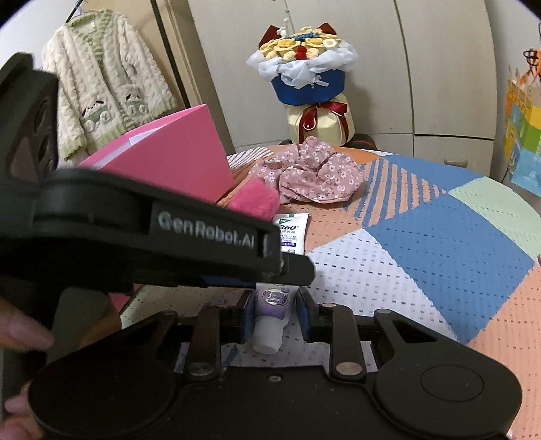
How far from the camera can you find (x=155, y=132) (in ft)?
0.664

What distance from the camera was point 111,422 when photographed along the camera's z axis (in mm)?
32

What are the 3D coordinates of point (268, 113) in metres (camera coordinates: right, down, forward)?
(-0.019, -0.461, 0.857)

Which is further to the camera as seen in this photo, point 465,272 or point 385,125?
point 385,125

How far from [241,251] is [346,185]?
18.0cm

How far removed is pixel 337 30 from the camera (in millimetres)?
579

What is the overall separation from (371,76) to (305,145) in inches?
25.40

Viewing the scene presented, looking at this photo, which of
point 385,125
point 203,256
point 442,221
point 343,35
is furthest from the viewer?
point 385,125

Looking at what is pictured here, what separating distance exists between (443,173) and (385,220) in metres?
0.142

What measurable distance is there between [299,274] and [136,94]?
3.697 ft

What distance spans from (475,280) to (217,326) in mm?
175

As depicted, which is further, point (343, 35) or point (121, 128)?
point (121, 128)

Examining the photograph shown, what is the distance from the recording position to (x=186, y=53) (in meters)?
0.853

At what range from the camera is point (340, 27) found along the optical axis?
568 millimetres

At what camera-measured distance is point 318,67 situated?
48.2 cm

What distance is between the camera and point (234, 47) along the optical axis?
703 mm

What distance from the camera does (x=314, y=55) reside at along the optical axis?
466 mm

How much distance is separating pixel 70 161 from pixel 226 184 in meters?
0.865

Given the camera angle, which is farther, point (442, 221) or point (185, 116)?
point (185, 116)

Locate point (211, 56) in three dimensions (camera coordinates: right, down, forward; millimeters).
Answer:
(-232, -680, 742)

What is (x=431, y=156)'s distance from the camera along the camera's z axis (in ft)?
2.481

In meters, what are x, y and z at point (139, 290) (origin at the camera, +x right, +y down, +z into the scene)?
(-0.128, 0.050, 0.212)

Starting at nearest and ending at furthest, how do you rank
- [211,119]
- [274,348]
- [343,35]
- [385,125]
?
[274,348]
[211,119]
[343,35]
[385,125]
